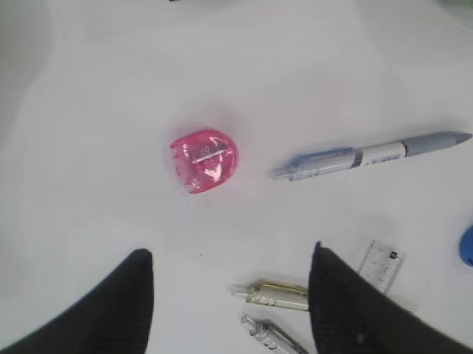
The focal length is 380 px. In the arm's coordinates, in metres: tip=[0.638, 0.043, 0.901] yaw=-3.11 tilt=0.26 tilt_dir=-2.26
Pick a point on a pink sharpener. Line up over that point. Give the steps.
Pink sharpener: at (204, 156)
Where the gripper would land: (196, 191)
Gap right in the picture ≈ 0.005 m
Gap up in the picture ≈ 0.022 m
Picture right, in the arm's axes = (cos(yaw), sin(yaw)) = (cos(-3.11), sin(-3.11)) = (-1.000, -0.032)
Picture up, in the arm's axes = (-sin(yaw), cos(yaw)) = (0.032, -1.000)
Move = gap right * picture right + gap up * picture up = 0.005 * (-1.000, -0.032) + 0.022 * (0.032, -1.000) = (-0.004, -0.022) m
Goal = tip + move = (0.638, 0.043) + (-0.004, -0.022) = (0.634, 0.021) m
Distance to move = sqrt((-0.004)^2 + (-0.022)^2) = 0.022 m
Lined up to begin with (within 0.02 m)? 0.022 >= 0.02, so no
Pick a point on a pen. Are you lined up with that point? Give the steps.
Pen: at (338, 159)
Where the gripper would land: (196, 191)
Gap right in the picture ≈ 0.096 m
Gap up in the picture ≈ 0.017 m
Picture right, in the arm's axes = (cos(yaw), sin(yaw)) = (cos(-3.11), sin(-3.11)) = (-1.000, -0.032)
Picture up, in the arm's axes = (-sin(yaw), cos(yaw)) = (0.032, -1.000)
Move = gap right * picture right + gap up * picture up = 0.096 * (-1.000, -0.032) + 0.017 * (0.032, -1.000) = (-0.095, -0.020) m
Goal = tip + move = (0.638, 0.043) + (-0.095, -0.020) = (0.543, 0.023) m
Distance to move = sqrt((-0.095)^2 + (-0.020)^2) = 0.097 m
Lined up (within 0.02 m)? 0.097 >= 0.02, so no
